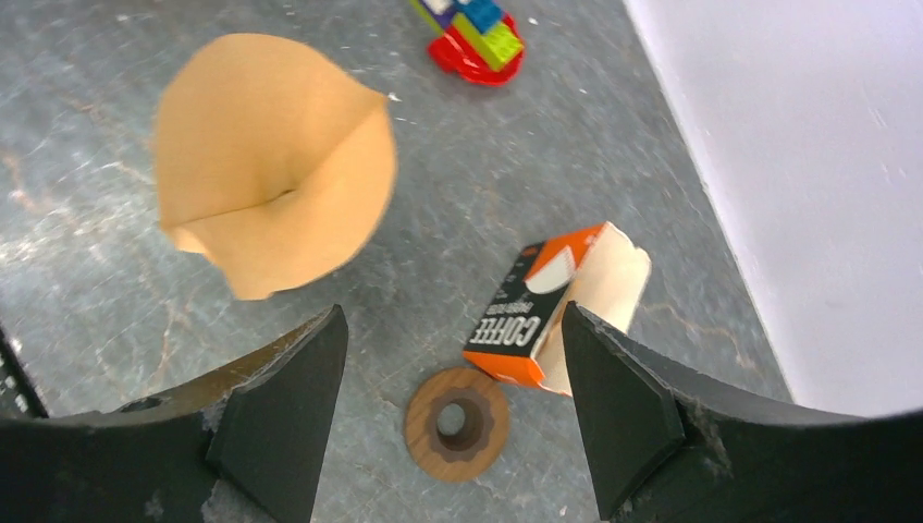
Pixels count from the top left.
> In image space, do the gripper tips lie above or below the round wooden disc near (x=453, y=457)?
above
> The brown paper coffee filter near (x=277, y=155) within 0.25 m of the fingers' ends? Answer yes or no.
yes
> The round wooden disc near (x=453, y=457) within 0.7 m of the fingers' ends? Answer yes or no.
yes
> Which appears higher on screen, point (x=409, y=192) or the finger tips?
point (x=409, y=192)
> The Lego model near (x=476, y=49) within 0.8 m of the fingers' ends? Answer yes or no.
yes
